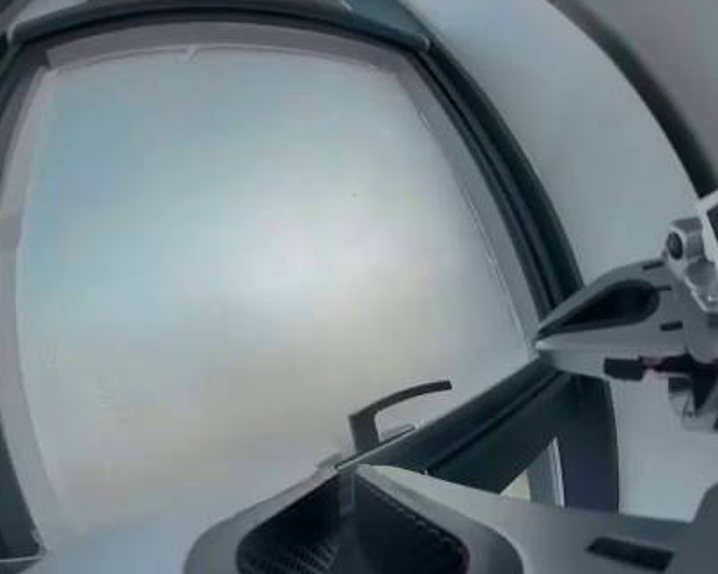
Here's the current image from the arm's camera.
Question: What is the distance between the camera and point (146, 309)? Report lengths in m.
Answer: About 0.235 m

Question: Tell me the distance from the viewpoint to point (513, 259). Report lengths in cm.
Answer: About 47.0 cm

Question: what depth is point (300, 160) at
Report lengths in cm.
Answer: About 39.3 cm

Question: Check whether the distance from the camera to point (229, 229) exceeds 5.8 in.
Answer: Yes

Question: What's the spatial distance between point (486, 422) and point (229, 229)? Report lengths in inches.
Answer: About 15.4 in

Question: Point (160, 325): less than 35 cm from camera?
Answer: Yes

